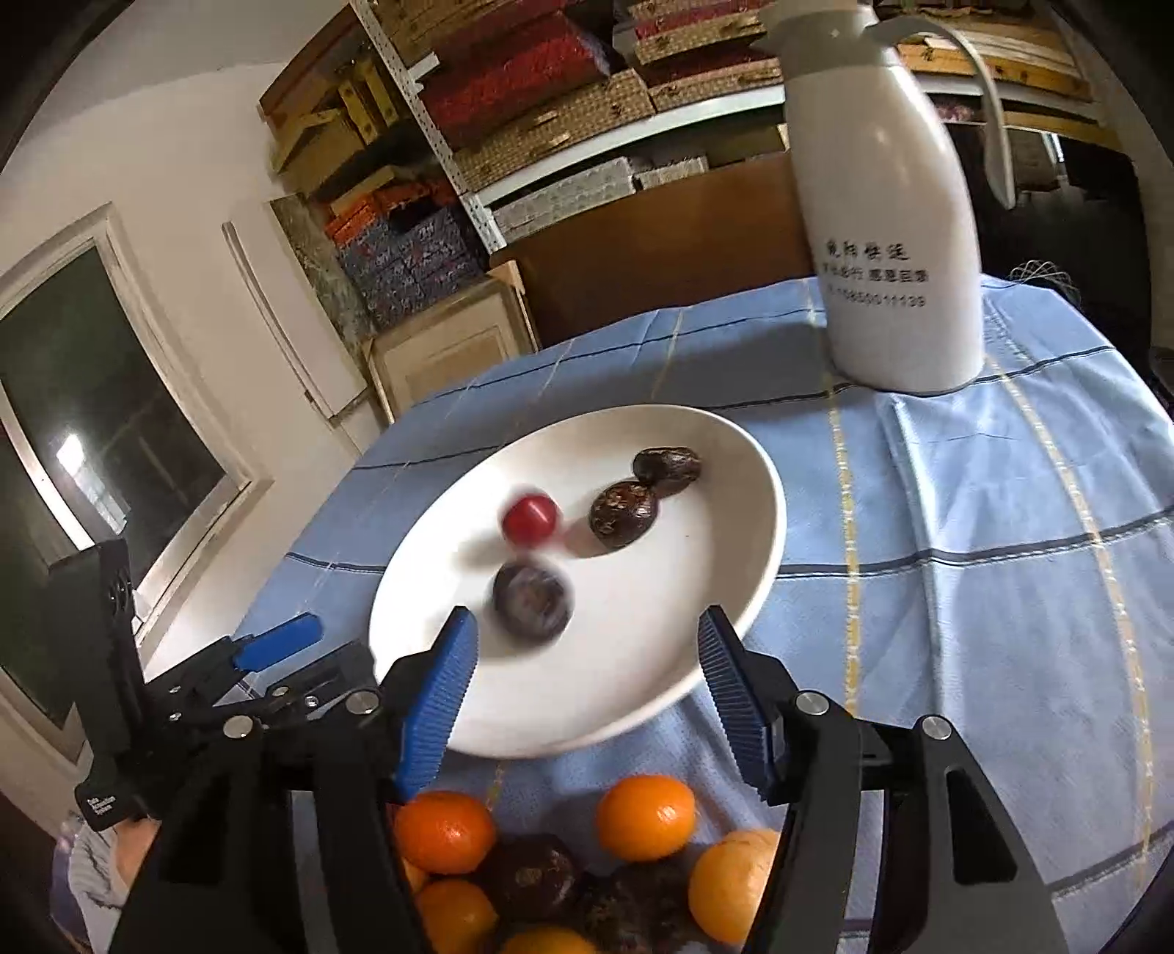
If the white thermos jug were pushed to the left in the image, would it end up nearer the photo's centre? yes
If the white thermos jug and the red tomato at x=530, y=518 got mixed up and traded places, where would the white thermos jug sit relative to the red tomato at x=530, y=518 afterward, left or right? left
